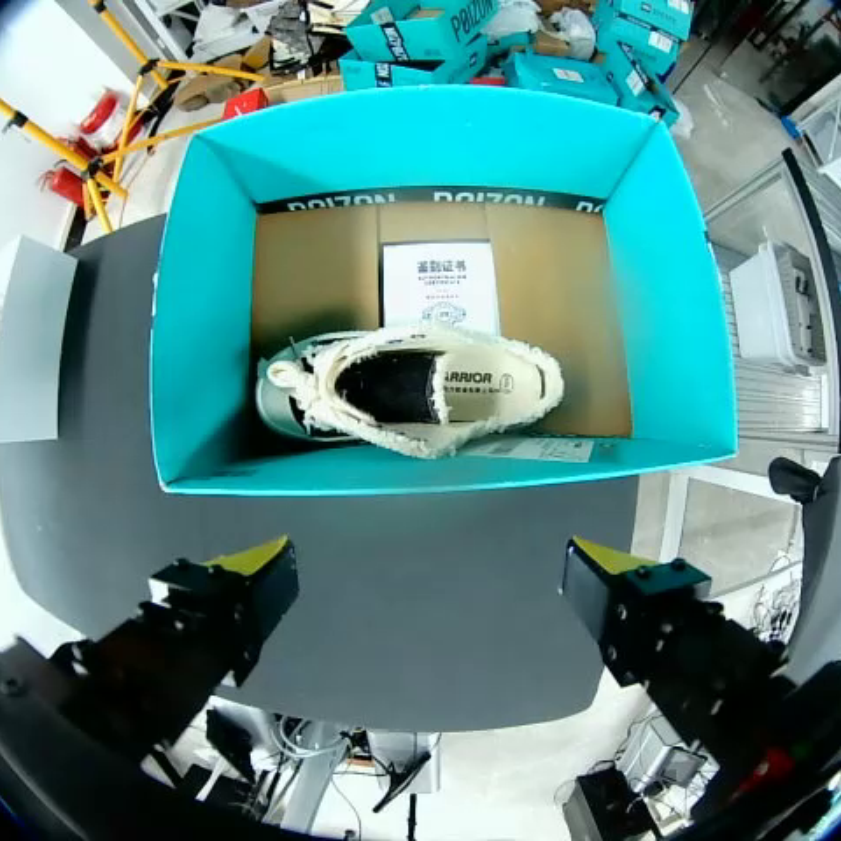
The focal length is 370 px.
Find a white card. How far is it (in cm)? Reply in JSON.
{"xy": [437, 281], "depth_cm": 34.5}
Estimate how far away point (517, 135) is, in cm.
24.0
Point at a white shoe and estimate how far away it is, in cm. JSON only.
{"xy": [421, 389], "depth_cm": 26.4}
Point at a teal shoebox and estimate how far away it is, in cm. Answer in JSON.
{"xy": [449, 141], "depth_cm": 25.1}
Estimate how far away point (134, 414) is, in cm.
34.6
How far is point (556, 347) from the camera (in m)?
0.344
